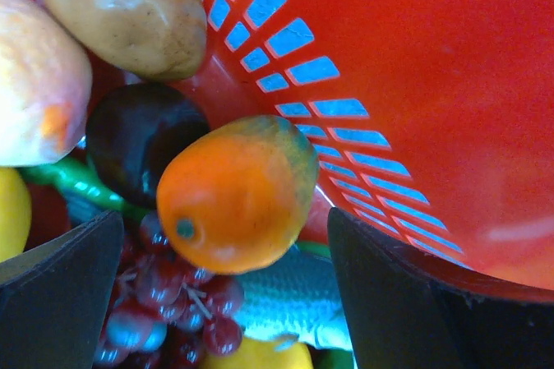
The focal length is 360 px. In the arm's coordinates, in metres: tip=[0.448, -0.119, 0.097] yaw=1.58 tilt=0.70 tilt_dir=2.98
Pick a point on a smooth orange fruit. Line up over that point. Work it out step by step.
Smooth orange fruit: at (236, 188)
Where the gripper would land: (223, 217)
Gap right in the image ≈ 0.001 m
Gap up in the image ≈ 0.018 m
Image right, in the arm's axes = (cos(yaw), sin(yaw)) = (cos(1.58), sin(1.58)) = (-0.009, 1.000)
Image up, in the arm's axes = (-sin(yaw), cos(yaw)) = (-1.000, -0.009)
Move = gap right · image right + gap up · image up = 0.001 · (-0.009, 1.000) + 0.018 · (-1.000, -0.009) = (-0.018, 0.001) m
Goal = tip + move = (0.448, -0.119) + (-0.018, 0.001) = (0.430, -0.118) m
Length of the move = √((-0.018)² + 0.001²) = 0.018 m
Already lined up (within 0.02 m)? 0.018 < 0.02, so yes
